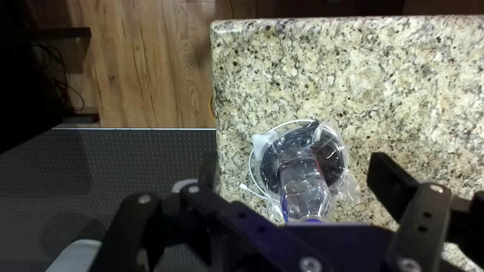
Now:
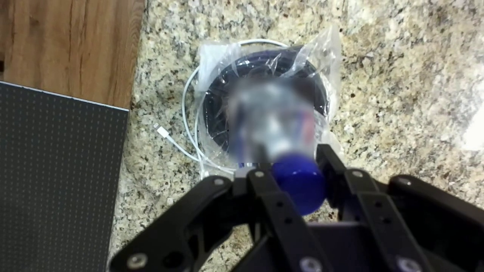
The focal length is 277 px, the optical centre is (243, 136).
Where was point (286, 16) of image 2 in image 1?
[307, 99]
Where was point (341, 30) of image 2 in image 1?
[349, 98]
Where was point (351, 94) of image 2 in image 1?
[367, 136]
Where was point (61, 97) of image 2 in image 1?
[144, 130]
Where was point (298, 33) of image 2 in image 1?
[318, 107]
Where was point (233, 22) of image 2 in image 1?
[273, 112]
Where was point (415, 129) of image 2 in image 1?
[424, 149]
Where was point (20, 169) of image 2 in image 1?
[128, 189]
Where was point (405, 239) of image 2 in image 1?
on the gripper
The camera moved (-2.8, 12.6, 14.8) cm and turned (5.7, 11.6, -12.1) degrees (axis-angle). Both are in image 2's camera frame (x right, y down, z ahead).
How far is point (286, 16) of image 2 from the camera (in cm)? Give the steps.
Same point in image 1: (307, 99)
Lens distortion: small
Corrected for the turn = (307, 99) rotated by (-5.7, -11.6, 12.1) degrees = (253, 135)
Shift in y = 135 - 16 = 119 px
Pixels from centre = 135 - 136 = -1 px
Depth = (focal length * move down - pixels from centre * move ahead) / shift = (277 * 12.6 - (-1) * 14.8) / 119 = (3490.2 - (-14.8)) / 119 = 3505 / 119 = 29.5 cm
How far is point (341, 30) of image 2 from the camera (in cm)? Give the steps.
Same point in image 1: (349, 98)
Lens distortion: small
Corrected for the turn = (349, 98) rotated by (-5.7, -11.6, 12.1) degrees = (291, 143)
Shift in y = 143 - 30 = 113 px
Pixels from centre = 143 - 136 = 7 px
Depth = (focal length * move down - pixels from centre * move ahead) / shift = (277 * 12.6 - 7 * 14.8) / 113 = (3490.2 - 103.6) / 113 = 3386.6 / 113 = 30.0 cm
